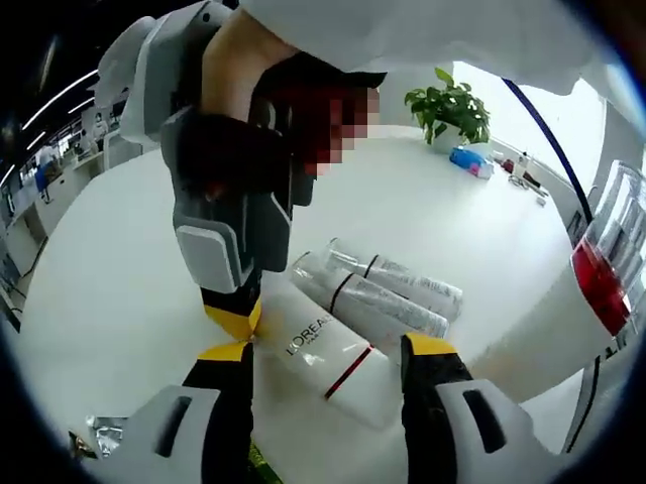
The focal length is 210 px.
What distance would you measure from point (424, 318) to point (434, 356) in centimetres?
5.4

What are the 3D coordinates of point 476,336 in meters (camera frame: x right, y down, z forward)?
(0.133, 0.084, 0.142)

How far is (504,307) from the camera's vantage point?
165 millimetres

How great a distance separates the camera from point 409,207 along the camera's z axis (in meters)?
0.30

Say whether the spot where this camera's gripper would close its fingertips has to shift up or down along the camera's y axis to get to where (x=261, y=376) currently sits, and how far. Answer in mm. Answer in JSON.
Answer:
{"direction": "down", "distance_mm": 37}

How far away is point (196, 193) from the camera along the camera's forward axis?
0.201 feet

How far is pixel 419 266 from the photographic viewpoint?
8.11 inches

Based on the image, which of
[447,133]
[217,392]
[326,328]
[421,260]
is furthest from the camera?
[447,133]

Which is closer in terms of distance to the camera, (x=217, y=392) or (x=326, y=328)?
(x=217, y=392)

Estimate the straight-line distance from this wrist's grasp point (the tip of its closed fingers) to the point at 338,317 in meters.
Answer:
0.01

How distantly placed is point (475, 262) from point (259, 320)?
9.69 inches

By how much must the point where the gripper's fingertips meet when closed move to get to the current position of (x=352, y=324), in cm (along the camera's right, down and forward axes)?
(1.9, 0.1, 0.3)

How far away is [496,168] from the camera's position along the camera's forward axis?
0.78 metres

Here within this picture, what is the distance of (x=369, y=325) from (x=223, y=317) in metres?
0.09

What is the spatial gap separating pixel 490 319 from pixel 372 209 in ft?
0.67

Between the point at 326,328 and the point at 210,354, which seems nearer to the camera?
the point at 210,354

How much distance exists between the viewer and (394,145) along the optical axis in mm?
648

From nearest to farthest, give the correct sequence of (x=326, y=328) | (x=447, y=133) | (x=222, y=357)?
(x=222, y=357) → (x=326, y=328) → (x=447, y=133)

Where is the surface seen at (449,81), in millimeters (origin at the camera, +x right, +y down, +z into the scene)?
(516, -676, 595)

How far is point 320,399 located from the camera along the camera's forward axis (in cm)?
10.7

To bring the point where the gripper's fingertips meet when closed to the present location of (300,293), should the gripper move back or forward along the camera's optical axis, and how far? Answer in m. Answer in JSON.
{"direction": "forward", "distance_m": 0.019}

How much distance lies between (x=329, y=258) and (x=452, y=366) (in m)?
0.12

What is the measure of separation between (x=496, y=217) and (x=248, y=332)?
45.3cm

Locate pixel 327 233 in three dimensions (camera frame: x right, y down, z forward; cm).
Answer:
(0.1, -0.9, 23.7)

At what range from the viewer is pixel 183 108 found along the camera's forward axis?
4.8cm

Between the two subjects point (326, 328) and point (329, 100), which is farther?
point (326, 328)

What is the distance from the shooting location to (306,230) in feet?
0.78
